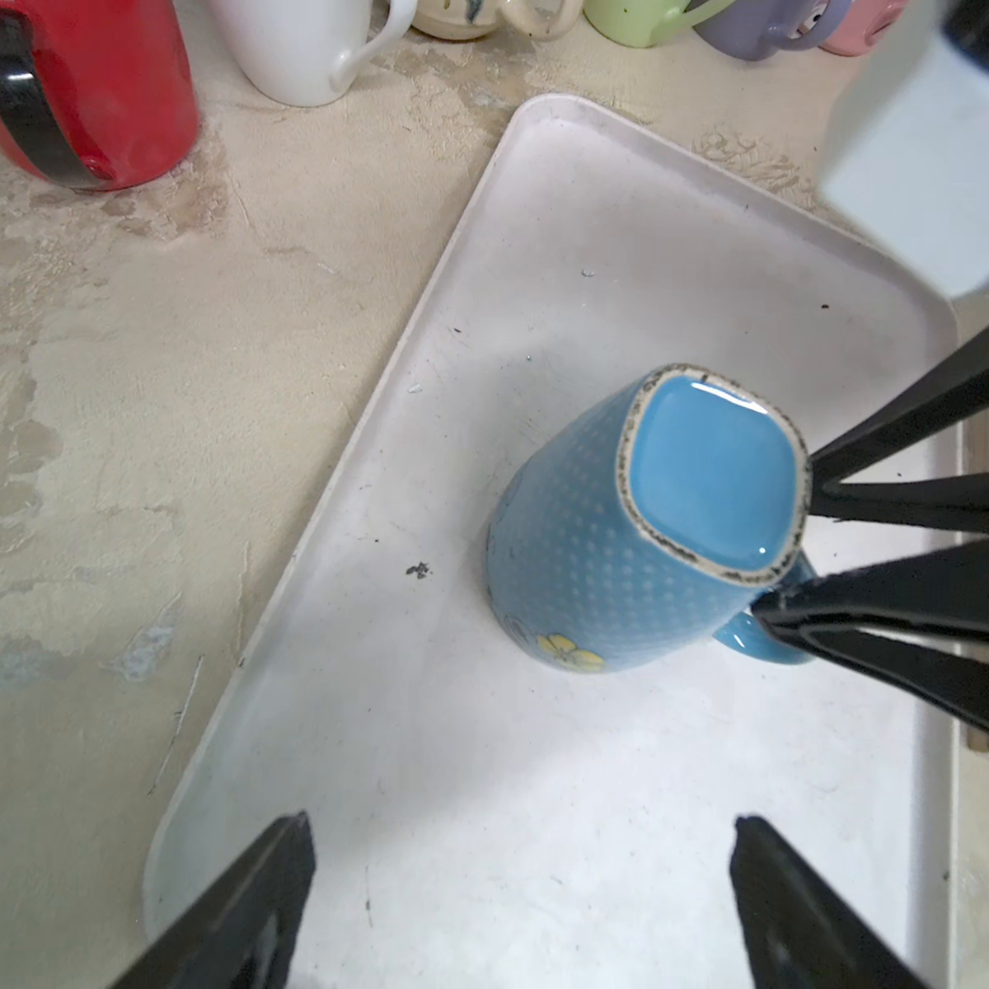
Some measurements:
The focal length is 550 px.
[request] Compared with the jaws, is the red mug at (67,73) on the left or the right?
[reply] left
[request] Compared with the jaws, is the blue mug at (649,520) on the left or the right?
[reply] right
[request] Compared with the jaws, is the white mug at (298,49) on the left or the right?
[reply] left
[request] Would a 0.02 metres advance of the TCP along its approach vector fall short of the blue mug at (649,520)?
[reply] yes
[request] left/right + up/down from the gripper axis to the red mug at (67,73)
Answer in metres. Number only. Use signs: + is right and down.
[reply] (-0.155, -0.119)
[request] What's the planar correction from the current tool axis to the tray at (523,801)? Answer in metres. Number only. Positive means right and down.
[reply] (0.002, 0.095)
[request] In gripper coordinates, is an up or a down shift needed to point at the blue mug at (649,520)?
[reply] up
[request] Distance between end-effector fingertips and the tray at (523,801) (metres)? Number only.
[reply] 0.116
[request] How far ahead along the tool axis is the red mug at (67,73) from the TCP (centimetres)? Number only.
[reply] 17.2
